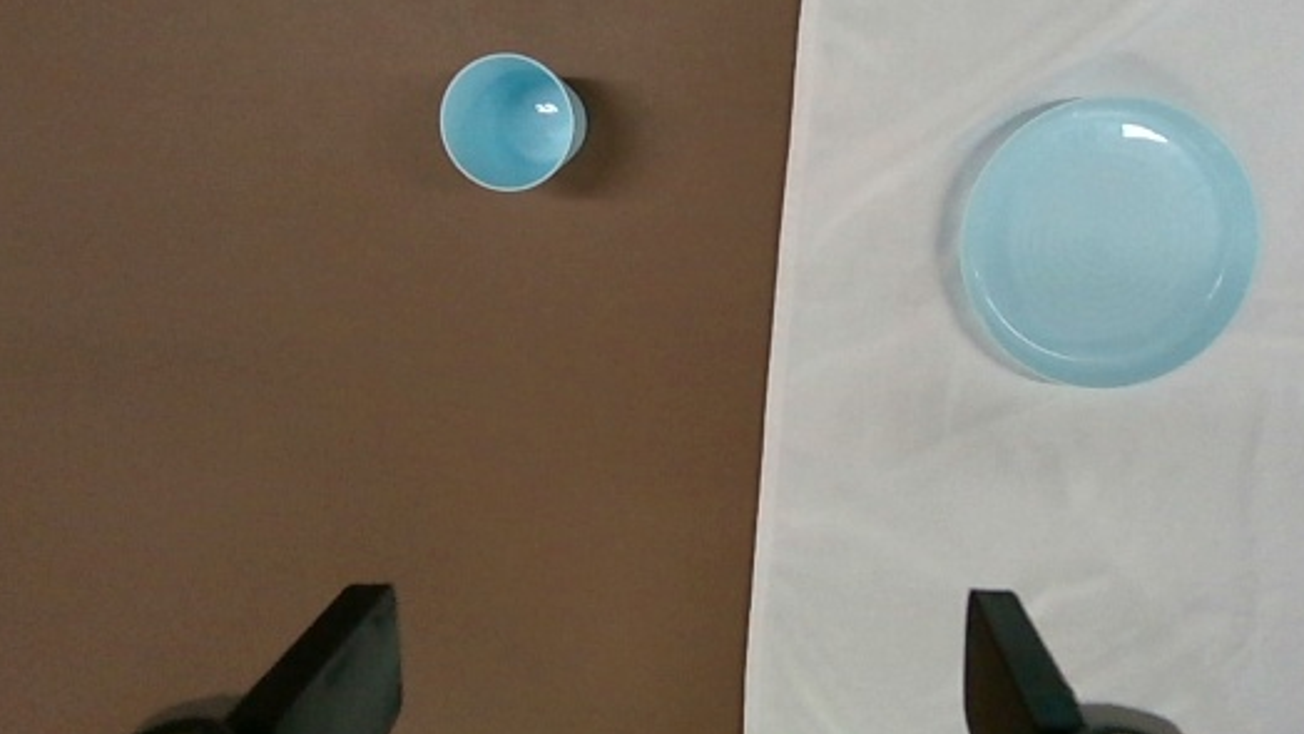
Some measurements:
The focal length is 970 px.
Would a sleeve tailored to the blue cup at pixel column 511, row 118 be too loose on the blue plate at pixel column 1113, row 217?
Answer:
No.
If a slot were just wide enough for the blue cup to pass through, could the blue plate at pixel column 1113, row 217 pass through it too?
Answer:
No.
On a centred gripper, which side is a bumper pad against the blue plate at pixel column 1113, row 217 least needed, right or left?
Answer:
Left.
